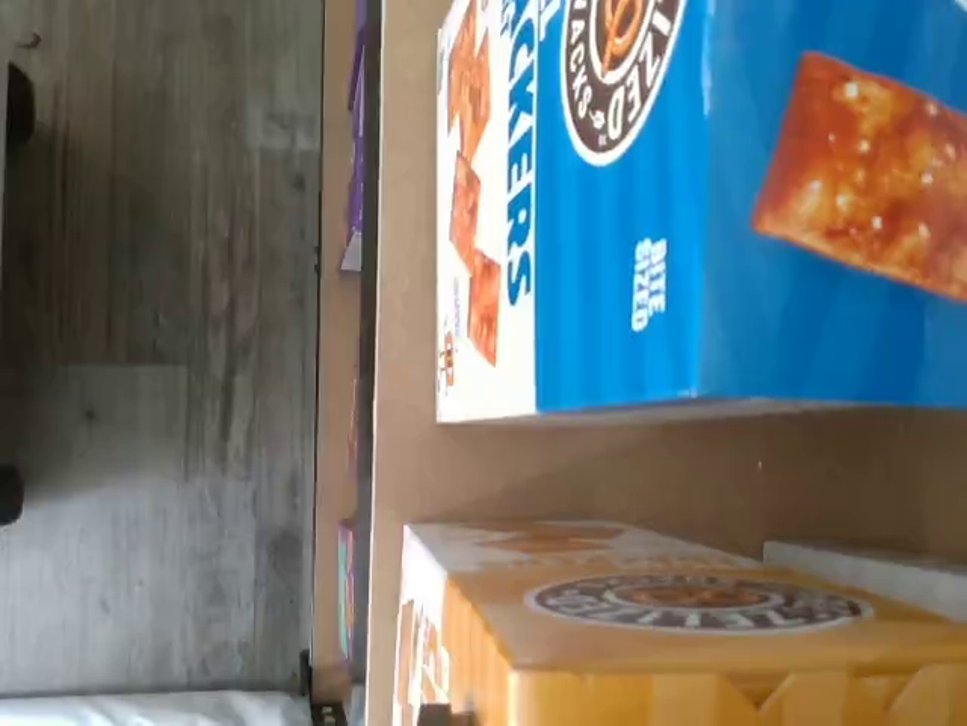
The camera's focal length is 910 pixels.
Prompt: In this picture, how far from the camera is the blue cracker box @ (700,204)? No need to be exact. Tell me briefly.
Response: About 12 cm.

